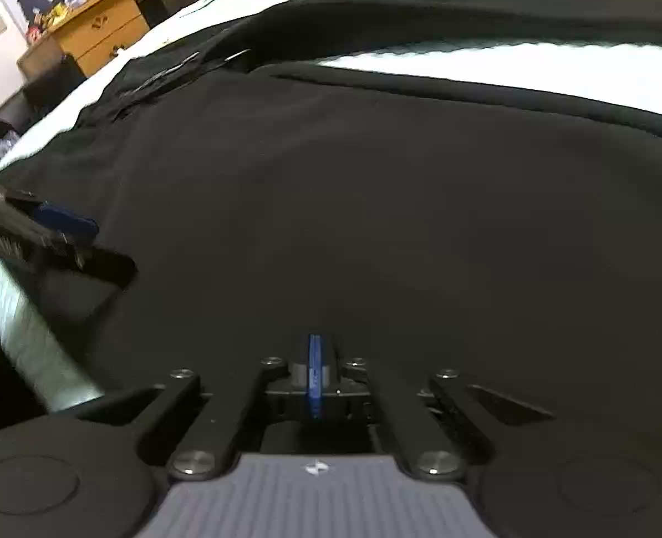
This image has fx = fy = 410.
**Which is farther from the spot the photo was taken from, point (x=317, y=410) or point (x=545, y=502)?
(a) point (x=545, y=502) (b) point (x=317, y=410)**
(b) point (x=317, y=410)

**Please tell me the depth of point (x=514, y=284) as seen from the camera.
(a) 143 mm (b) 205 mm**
(a) 143 mm

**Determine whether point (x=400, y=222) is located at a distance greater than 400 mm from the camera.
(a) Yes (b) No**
(b) No

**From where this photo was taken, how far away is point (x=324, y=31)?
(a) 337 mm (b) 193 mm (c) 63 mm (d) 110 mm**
(a) 337 mm

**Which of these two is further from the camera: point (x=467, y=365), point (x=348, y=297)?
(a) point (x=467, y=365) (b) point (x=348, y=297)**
(b) point (x=348, y=297)

